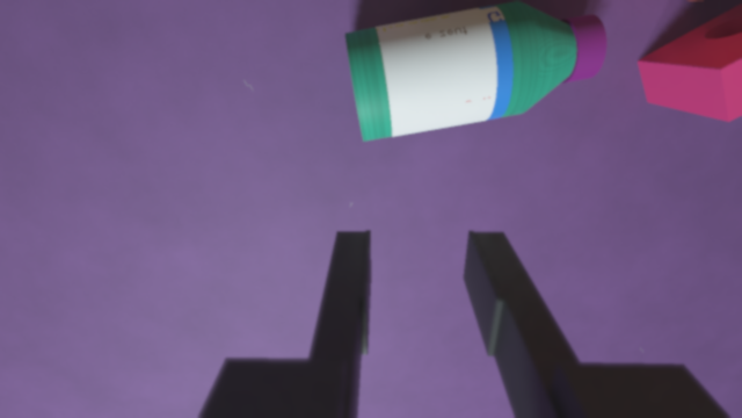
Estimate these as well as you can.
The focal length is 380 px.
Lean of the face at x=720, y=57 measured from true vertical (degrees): 0
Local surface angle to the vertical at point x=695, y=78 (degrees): 0
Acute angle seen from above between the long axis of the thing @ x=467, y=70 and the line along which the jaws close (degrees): 9
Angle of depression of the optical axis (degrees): 65
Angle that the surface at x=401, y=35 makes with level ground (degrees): 55
